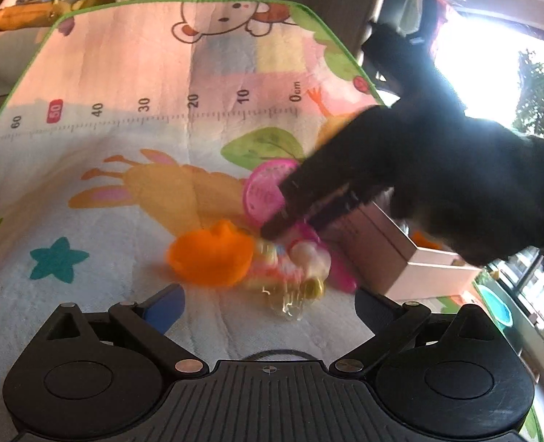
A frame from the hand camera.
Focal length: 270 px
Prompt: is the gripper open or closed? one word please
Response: open

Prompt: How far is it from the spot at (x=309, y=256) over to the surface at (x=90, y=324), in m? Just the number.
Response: 0.150

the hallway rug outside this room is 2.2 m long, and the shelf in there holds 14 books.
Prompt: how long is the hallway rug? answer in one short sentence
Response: the hallway rug is 2.2 m long.

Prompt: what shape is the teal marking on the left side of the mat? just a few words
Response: a teal star

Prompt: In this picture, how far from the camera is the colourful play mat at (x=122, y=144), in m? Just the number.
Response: 0.329

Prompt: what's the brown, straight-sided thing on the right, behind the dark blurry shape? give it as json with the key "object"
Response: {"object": "box"}

